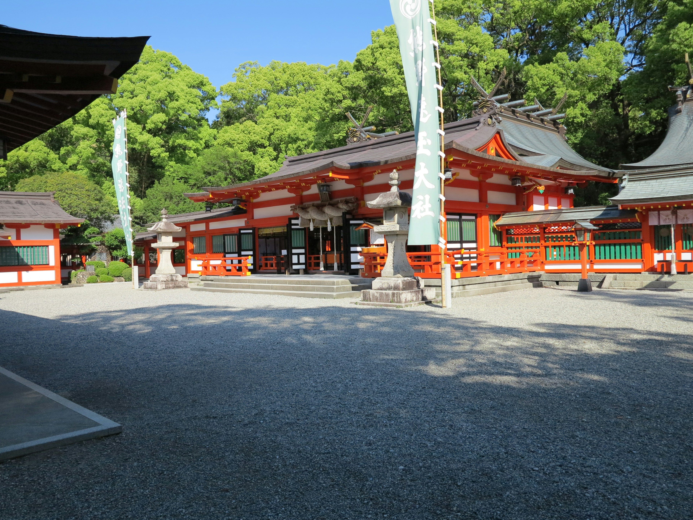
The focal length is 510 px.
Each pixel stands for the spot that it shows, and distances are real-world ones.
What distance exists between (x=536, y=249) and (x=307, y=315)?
28.7 ft

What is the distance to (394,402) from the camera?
3.93 m

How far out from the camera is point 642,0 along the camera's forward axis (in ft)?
69.9

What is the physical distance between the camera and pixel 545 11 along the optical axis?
2173cm

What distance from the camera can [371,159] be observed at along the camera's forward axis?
50.7 ft

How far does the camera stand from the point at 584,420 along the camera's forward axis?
340 cm

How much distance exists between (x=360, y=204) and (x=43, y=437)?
1250cm

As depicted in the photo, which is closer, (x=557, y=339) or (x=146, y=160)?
(x=557, y=339)

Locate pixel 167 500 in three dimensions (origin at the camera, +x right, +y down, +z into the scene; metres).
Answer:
(-0.85, 1.15, 2.43)

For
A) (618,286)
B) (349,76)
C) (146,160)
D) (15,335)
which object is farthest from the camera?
(146,160)

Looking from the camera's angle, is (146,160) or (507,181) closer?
(507,181)

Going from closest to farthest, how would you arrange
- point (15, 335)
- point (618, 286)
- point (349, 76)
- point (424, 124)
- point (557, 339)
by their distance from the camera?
1. point (557, 339)
2. point (15, 335)
3. point (424, 124)
4. point (618, 286)
5. point (349, 76)

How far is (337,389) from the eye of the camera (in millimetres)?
4344

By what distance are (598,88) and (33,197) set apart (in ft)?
79.0

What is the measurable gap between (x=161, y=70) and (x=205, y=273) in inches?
824

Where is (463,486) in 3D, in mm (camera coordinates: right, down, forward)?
(582, 1125, 2521)

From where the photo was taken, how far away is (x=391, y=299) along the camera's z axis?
10.3 m

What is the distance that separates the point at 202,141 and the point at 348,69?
40.0 feet

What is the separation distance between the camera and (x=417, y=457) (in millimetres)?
2877

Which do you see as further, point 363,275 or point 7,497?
point 363,275

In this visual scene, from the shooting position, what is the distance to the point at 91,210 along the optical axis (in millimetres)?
24688

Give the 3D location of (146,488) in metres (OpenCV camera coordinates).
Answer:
(-1.00, 1.15, 2.55)

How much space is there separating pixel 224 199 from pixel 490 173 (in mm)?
9827
